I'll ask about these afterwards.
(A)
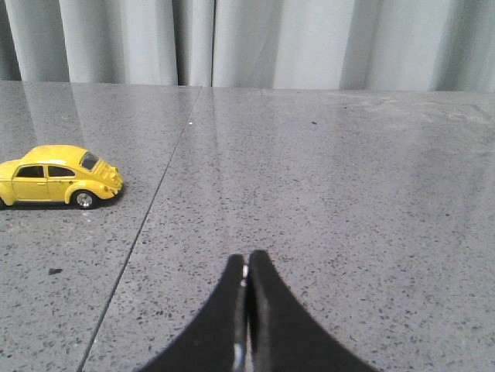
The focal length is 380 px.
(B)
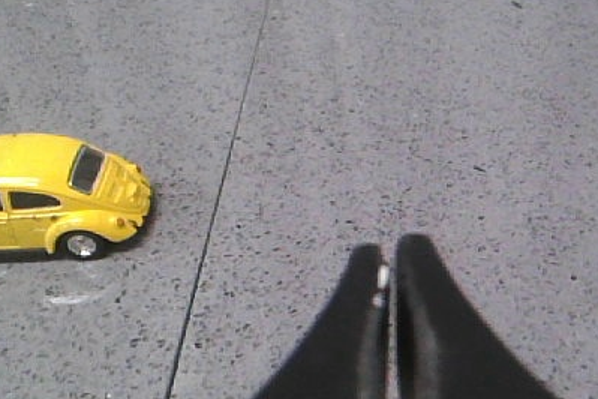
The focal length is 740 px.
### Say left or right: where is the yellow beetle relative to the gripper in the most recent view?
Left

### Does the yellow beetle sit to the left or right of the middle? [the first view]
Left

